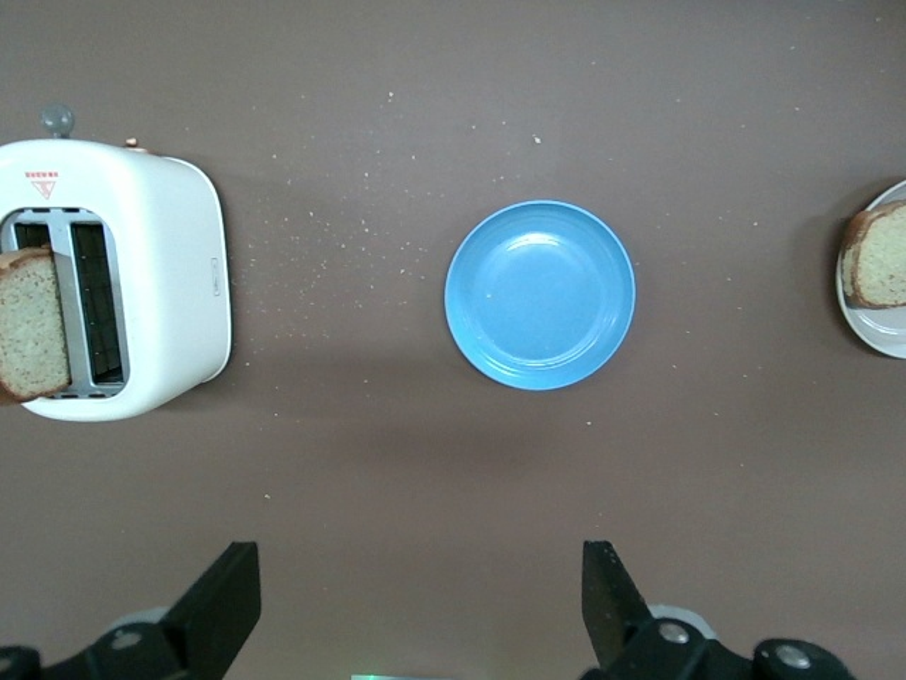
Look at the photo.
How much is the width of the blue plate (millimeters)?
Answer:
About 197mm.
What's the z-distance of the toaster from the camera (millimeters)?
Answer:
About 414mm.
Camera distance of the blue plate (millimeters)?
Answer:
About 587mm.
